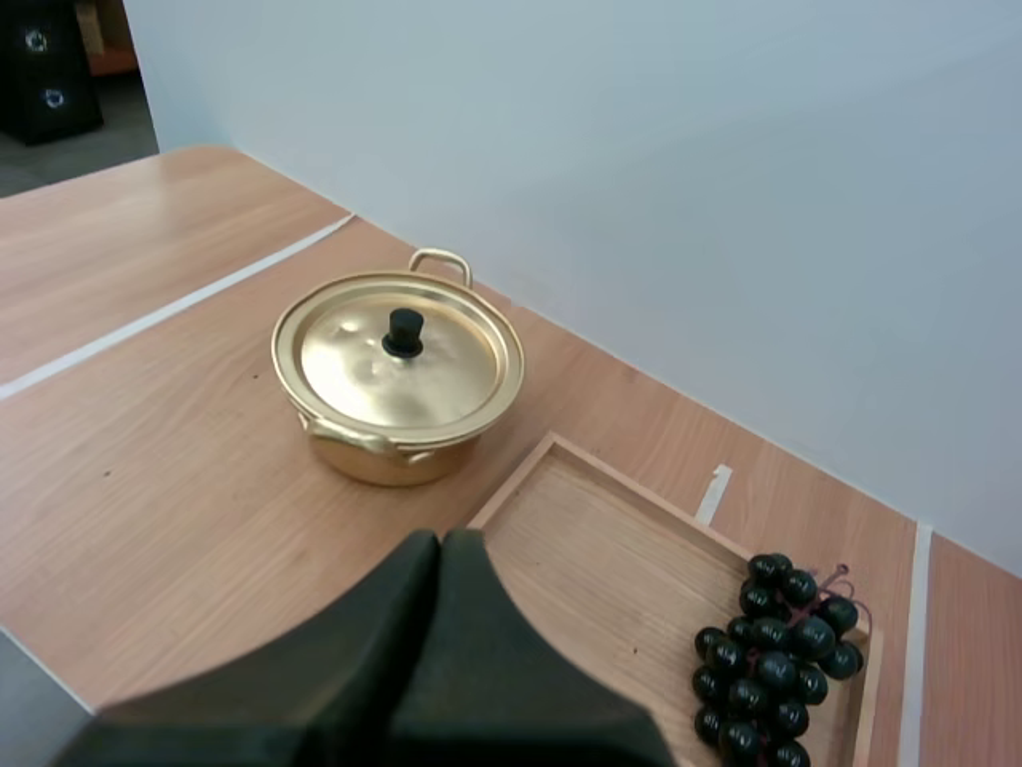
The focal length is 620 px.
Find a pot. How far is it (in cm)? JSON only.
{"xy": [400, 366], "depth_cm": 40.5}
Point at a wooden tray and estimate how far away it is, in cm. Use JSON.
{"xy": [615, 574], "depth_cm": 40.7}
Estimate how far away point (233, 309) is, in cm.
52.1
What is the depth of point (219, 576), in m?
0.359
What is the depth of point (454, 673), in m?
0.064
